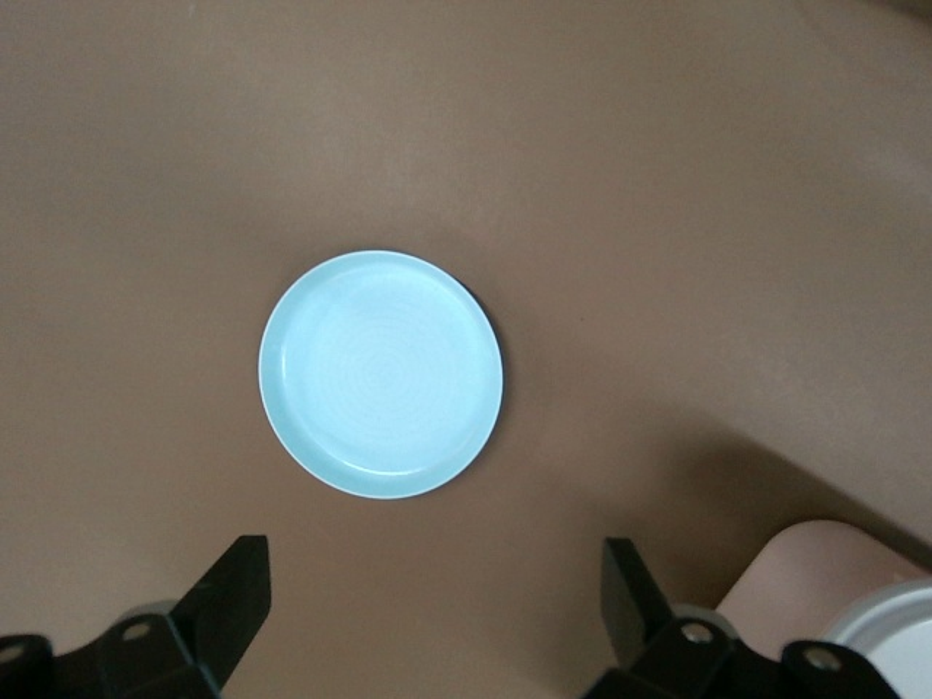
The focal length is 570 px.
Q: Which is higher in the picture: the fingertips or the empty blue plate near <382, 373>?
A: The empty blue plate near <382, 373>
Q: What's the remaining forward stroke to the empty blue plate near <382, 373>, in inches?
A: Approximately 10.7 inches
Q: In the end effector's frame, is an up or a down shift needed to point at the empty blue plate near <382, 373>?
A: Up
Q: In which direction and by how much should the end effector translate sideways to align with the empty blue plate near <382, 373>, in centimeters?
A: Left by 5.8 centimeters
